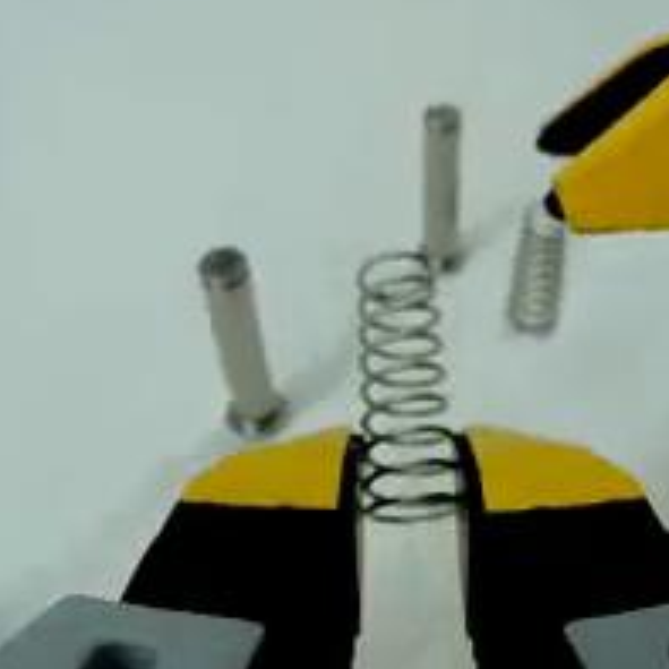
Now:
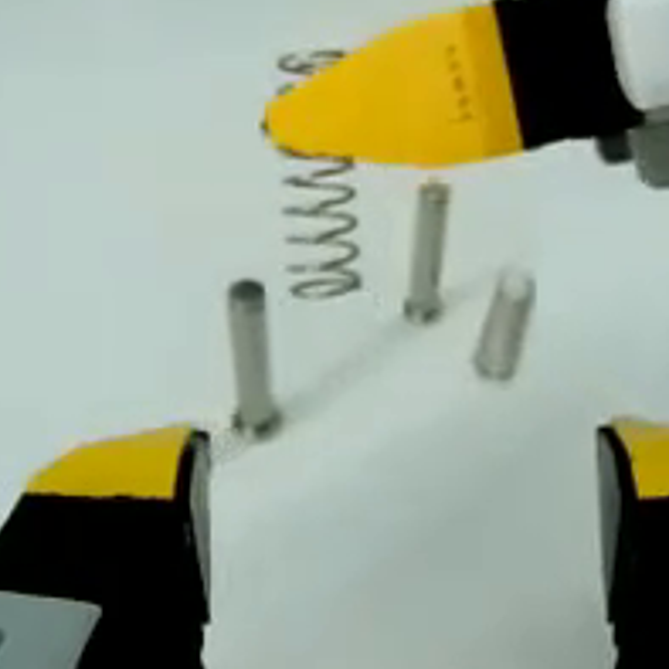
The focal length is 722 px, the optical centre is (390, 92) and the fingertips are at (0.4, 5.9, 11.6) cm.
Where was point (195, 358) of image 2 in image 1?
[180, 344]
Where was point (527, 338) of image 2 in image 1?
[564, 280]
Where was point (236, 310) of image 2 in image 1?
[212, 287]
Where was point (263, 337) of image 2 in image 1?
[250, 313]
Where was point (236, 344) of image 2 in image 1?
[217, 326]
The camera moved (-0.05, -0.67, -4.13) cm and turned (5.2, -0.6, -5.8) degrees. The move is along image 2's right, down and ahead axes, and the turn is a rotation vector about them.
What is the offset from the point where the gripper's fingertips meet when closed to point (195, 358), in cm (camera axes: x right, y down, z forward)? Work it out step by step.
In image 1: (180, 344)
Lens distortion: significant, but it mostly cancels in the depth
Without the rotation = (180, 344) rotated by (-5.2, 0.6, 5.8) degrees = (152, 396)
Parallax in x = 152 - 195 = -43 px
Pixels from centre = 152 - 390 = -238 px
Depth = (focal length * move right - pixels from centre * move ahead) / parallax = (722 * (-0.05) - (-238) * (-4.13)) / (-43) = (-36.1 - 982.94) / (-43) = -1019.04 / (-43) = 23.7 cm
Right of the camera ~ -6.9 cm
Down from the camera ~ 9.4 cm
From the fingertips = (right, down, depth) - fingertips = (-6.9, 9.4, 23.7) - (0.4, 5.9, 11.6) = (-7.3, 3.5, 12.1) cm
If I closed now, would that point be between the fingertips? no
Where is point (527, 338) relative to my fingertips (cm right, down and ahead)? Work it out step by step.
In image 1: (564, 280)
Lens distortion: too large to triangulate
Estimated depth ~ 26.7 cm
Right of the camera ~ 5.4 cm
Down from the camera ~ 9.6 cm
From the fingertips = (right, down, depth) - fingertips = (5.4, 9.6, 26.7) - (0.4, 5.9, 11.6) = (5.0, 3.7, 15.1) cm
If I closed now, would that point be between the fingertips? no
